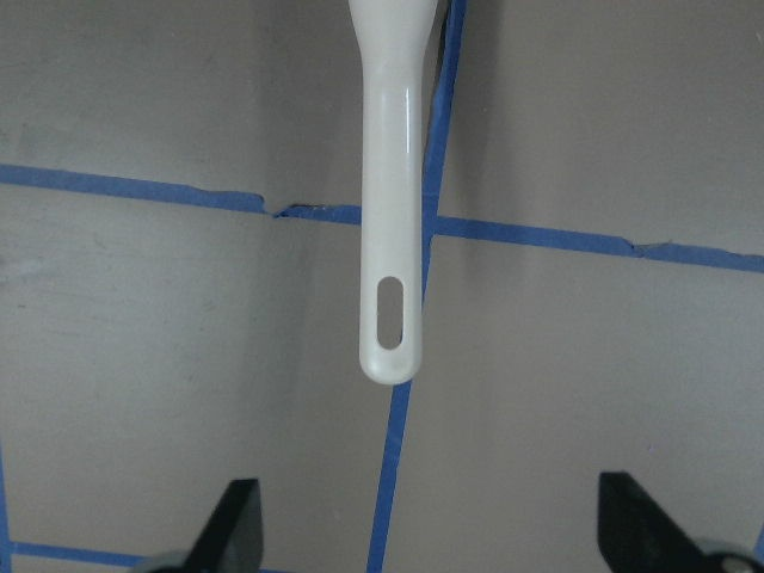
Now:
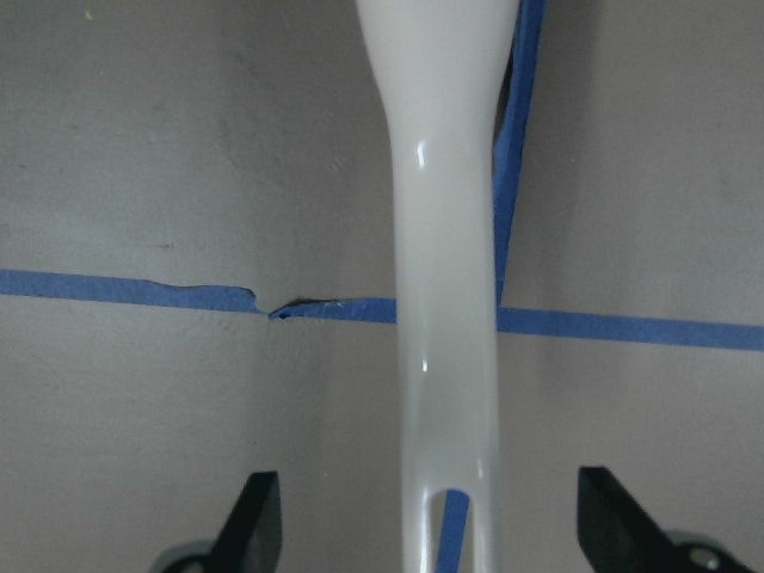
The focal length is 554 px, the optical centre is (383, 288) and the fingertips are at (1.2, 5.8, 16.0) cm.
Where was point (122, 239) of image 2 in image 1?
[173, 154]
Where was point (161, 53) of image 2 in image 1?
[214, 23]
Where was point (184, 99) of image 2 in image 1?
[227, 55]
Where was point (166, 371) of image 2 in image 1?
[194, 257]
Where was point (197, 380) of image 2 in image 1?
[216, 264]
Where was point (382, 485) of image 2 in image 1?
[348, 357]
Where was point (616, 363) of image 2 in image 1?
[514, 261]
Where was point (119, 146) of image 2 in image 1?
[179, 86]
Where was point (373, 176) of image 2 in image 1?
[352, 116]
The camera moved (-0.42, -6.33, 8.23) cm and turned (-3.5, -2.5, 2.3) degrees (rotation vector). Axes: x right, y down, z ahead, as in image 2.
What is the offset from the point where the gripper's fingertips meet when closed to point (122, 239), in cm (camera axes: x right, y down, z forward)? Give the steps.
Same point in image 1: (173, 154)
Lens distortion: small
With the camera's turn undone = (173, 154) rotated by (3.5, 2.5, -2.3) degrees = (191, 128)
Shift in y = 128 - 239 = -111 px
Pixels from centre = 128 - 288 = -160 px
Depth = (focal length * move down - pixels from centre * move ahead) / shift = (554 * (-6.33) - (-160) * 8.23) / (-111) = (-3506.82 - (-1316.8)) / (-111) = -2190.02 / (-111) = 19.7 cm
Right of the camera = (x - centre x) * depth / focal length = (122 - 383) * 19.7 / 554 = -9.3 cm
Down from the camera = (y - centre y) * depth / focal length = (239 - 288) * 19.7 / 554 = -1.7 cm
From the fingertips = (right, down, depth) - fingertips = (-9.3, -1.7, 19.7) - (1.2, 5.8, 16.0) = (-10.5, -7.5, 3.7) cm
Would the fingertips close on that exact spot? no
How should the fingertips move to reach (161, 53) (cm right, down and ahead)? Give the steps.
Same point in image 1: (214, 23)
Lens distortion: small
With the camera's turn undone = (214, 23) rotated by (3.5, 2.5, -2.3) degrees = (224, -9)
Shift in x = 224 - 161 = 63 px
Pixels from centre = 224 - 383 = -159 px
Depth = (focal length * move right - pixels from centre * move ahead) / shift = (554 * (-0.42) - (-159) * 8.23) / 63 = (-232.68 - (-1308.57)) / 63 = 1075.89 / 63 = 17.1 cm
Right of the camera = (x - centre x) * depth / focal length = (161 - 383) * 17.1 / 554 = -6.9 cm
Down from the camera = (y - centre y) * depth / focal length = (53 - 288) * 17.1 / 554 = -7.3 cm
From the fingertips = (right, down, depth) - fingertips = (-6.9, -7.3, 17.1) - (1.2, 5.8, 16.0) = (-8.1, -13.1, 1.1) cm
Would the fingertips close on that exact spot? no
